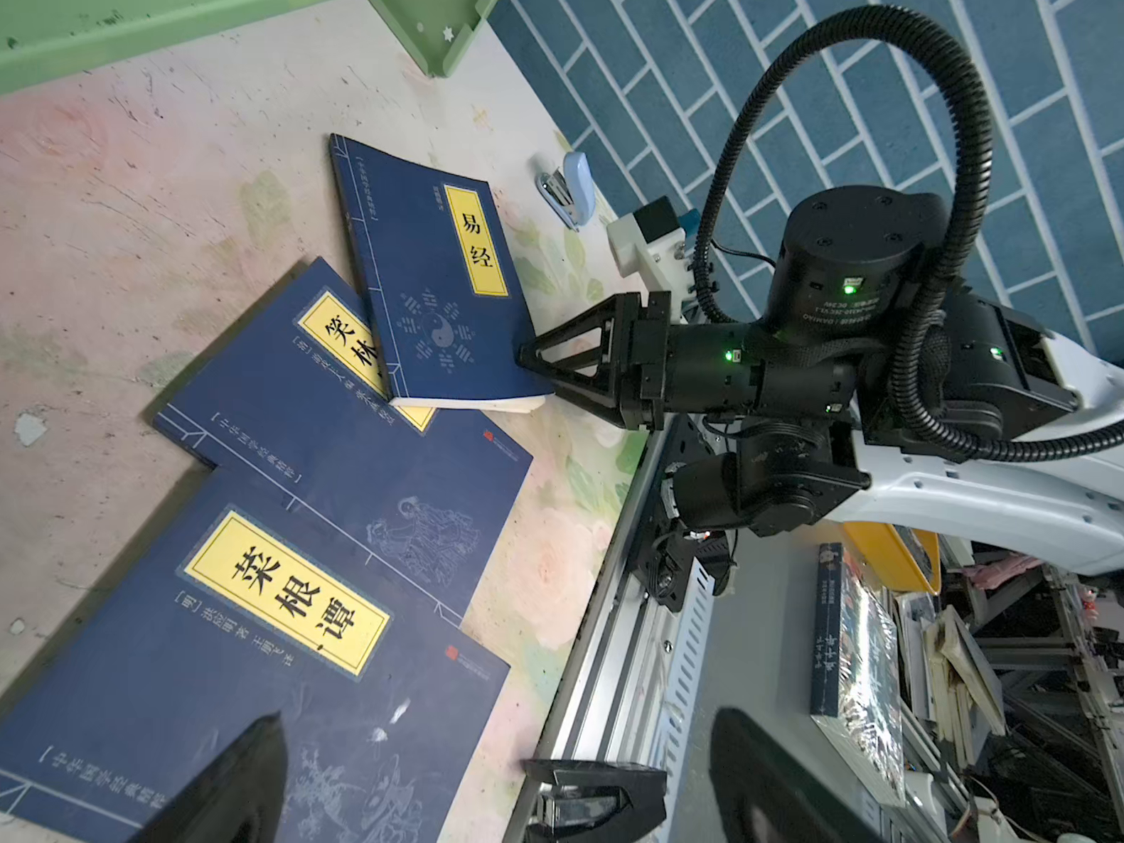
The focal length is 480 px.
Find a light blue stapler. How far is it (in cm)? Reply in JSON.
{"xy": [564, 187], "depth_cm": 47.3}
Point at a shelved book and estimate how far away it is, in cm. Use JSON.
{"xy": [431, 251], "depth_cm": 33.9}
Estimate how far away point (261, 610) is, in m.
0.219
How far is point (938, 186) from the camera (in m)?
0.475
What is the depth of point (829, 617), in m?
0.590
